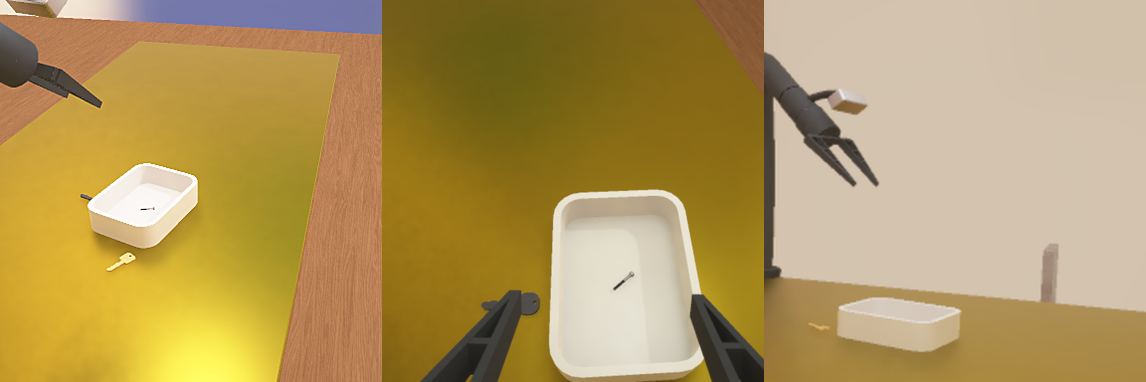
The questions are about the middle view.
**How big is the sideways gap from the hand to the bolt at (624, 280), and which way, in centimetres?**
The left/right gap between the gripper fingers and the bolt at (624, 280) measures 1.7 cm to the right.

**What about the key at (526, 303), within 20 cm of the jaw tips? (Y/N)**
N.

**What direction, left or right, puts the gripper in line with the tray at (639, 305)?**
To center on the tray at (639, 305), the arm must translate right.

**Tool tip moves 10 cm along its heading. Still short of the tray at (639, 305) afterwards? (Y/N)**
Y.

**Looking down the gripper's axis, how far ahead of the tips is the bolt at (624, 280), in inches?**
The approach-axis offset between the TCP and the bolt at (624, 280) is 8.6 in.

